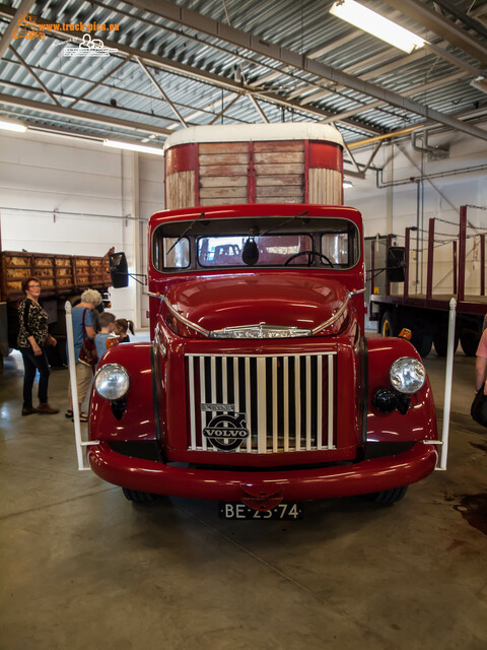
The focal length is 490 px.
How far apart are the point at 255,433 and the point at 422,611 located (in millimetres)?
1177

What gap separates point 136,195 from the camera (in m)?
16.6

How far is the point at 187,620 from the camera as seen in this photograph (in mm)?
2340

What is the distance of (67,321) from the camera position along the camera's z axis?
3031mm

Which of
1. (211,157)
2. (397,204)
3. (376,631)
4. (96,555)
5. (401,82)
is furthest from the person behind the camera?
(397,204)

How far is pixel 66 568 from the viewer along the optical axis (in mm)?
2791

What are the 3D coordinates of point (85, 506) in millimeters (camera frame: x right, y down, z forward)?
(-1167, 1340, 3611)

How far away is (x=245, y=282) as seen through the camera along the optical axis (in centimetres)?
316

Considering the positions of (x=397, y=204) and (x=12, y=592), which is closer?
(x=12, y=592)

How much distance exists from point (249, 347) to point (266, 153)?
3.28 metres

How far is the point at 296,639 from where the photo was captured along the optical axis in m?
2.20

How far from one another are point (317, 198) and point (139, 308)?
41.6 ft

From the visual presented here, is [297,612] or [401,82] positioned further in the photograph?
[401,82]

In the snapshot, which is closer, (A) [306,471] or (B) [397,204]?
(A) [306,471]

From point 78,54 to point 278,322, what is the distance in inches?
349

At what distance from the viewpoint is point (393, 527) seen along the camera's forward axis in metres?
3.24

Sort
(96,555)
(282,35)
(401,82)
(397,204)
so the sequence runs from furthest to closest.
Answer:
(397,204), (401,82), (282,35), (96,555)

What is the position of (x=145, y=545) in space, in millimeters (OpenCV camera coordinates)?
(-607, 1369, 3027)

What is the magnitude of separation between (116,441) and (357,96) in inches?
459

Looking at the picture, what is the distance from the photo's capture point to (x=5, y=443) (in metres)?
5.02

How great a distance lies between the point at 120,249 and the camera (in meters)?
16.4

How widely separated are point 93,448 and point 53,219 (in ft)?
44.1

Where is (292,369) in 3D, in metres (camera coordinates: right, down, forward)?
(0.26, 0.23, 2.59)
